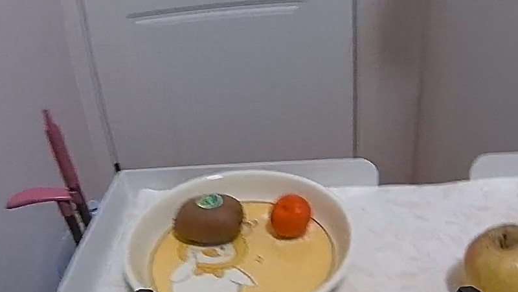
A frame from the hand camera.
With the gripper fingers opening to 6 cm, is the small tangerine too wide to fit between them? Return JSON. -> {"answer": false}
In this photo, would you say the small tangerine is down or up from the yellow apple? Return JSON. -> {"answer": "up"}
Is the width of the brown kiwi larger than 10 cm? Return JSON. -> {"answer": false}
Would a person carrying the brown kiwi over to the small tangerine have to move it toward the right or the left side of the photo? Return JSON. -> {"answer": "right"}
